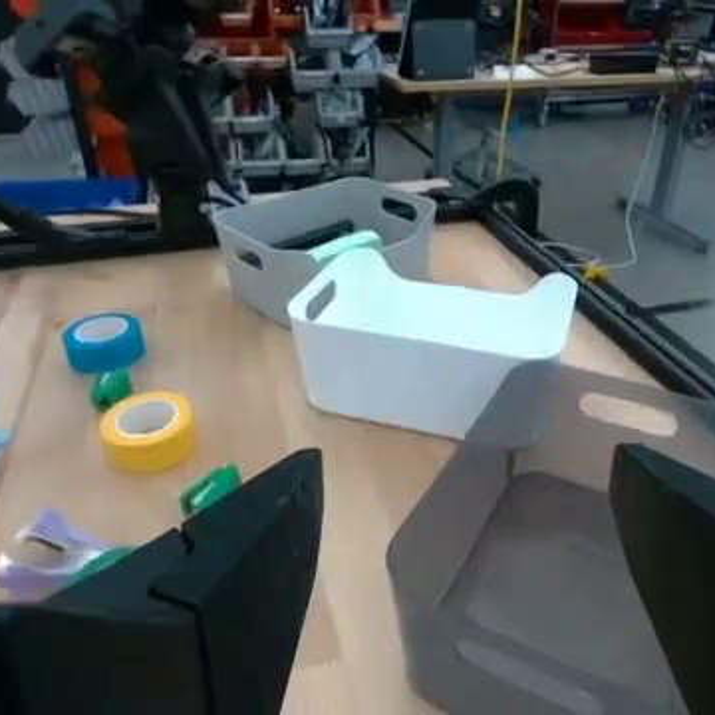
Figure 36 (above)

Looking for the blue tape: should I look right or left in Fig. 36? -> left
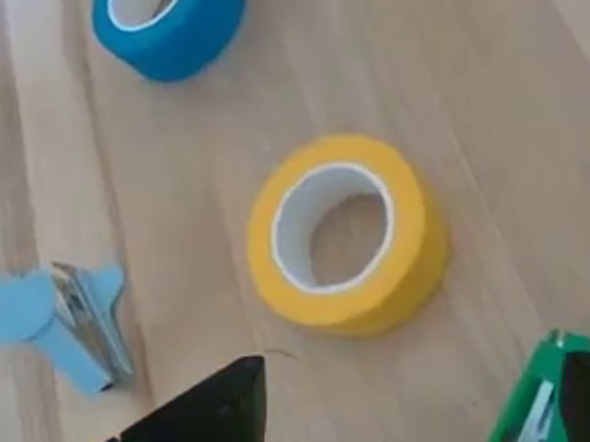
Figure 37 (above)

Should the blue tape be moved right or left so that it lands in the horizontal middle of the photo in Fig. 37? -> right
